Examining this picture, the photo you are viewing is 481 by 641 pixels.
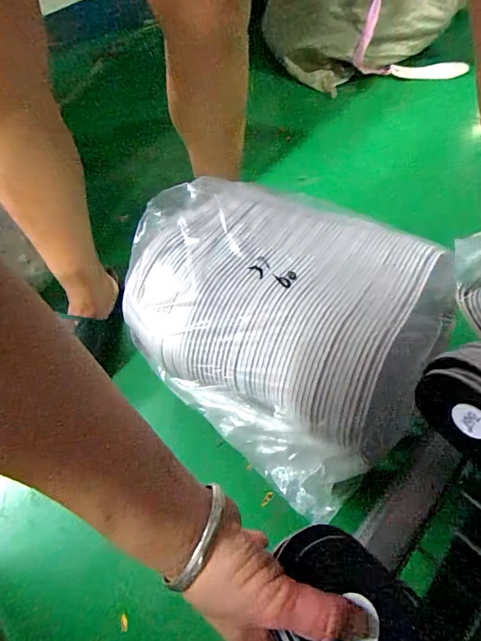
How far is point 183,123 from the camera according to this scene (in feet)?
1.746

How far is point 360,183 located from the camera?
1.094 m

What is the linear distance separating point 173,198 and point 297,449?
27.2 centimetres

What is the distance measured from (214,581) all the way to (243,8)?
0.528m

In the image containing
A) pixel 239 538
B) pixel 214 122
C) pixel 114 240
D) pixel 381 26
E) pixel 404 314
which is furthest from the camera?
pixel 381 26

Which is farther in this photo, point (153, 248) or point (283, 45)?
point (283, 45)

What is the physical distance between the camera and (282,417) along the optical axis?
333 mm

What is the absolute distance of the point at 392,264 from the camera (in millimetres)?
383

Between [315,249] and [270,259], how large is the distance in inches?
1.98

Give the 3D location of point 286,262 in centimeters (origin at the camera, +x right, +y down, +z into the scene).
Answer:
(4.7, -5.9, 38.9)

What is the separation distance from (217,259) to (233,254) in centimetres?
1.7

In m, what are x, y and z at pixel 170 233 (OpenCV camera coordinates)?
(-0.072, -0.088, 0.390)

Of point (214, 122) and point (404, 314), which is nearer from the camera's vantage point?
point (404, 314)

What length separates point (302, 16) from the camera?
1021mm

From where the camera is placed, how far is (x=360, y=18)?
99.4 cm

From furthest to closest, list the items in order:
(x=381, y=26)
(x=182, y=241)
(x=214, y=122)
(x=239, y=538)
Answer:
(x=381, y=26), (x=214, y=122), (x=182, y=241), (x=239, y=538)

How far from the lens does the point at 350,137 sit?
1080 millimetres

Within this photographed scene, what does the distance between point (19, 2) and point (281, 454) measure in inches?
19.53

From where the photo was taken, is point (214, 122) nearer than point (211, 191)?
No

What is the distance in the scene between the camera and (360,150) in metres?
1.087

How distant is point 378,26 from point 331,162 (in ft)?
1.135

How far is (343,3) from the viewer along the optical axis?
3.258 feet

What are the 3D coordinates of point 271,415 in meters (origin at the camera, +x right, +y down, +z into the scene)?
(0.027, 0.082, 0.333)
